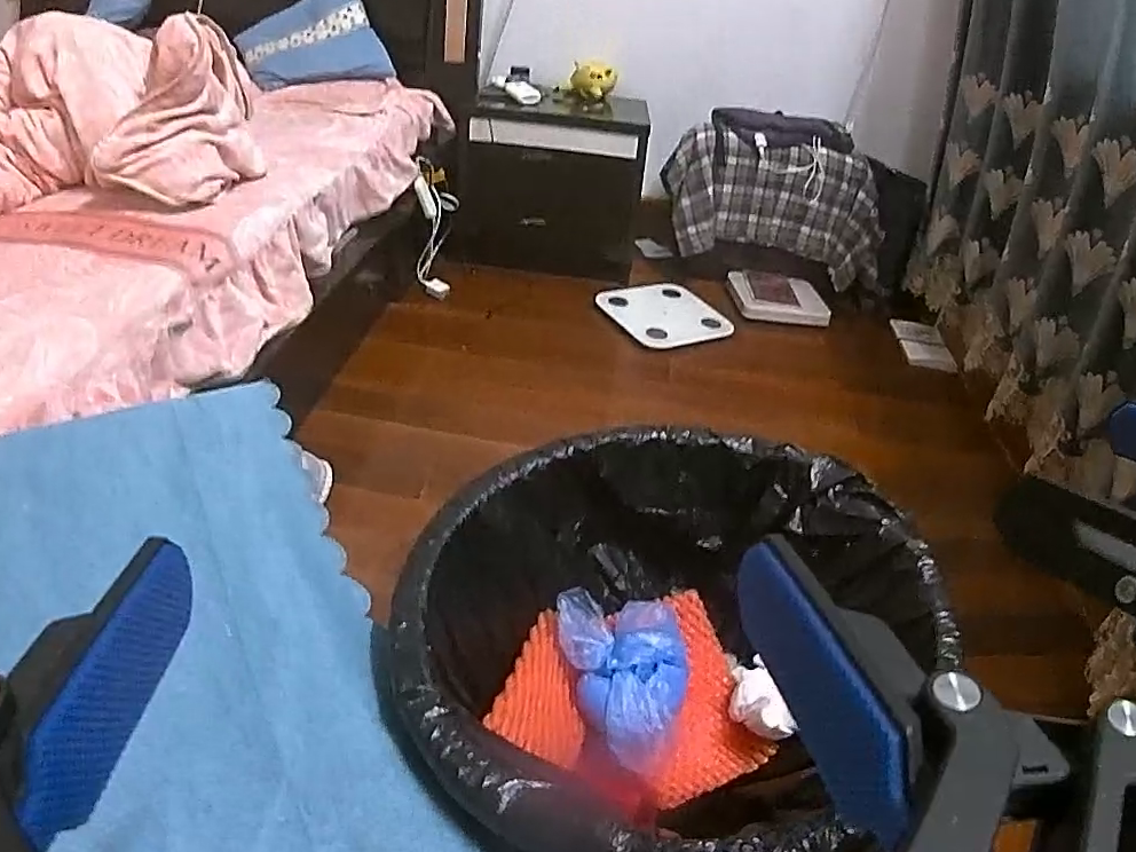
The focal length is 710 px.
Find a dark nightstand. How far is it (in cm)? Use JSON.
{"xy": [553, 176], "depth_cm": 185.4}
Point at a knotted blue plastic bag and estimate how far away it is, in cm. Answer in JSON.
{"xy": [636, 668], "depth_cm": 39.9}
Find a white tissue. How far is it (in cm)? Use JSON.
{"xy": [757, 704], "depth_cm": 38.3}
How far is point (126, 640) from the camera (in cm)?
8.9
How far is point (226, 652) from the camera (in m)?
0.353
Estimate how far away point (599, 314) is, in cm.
182.1
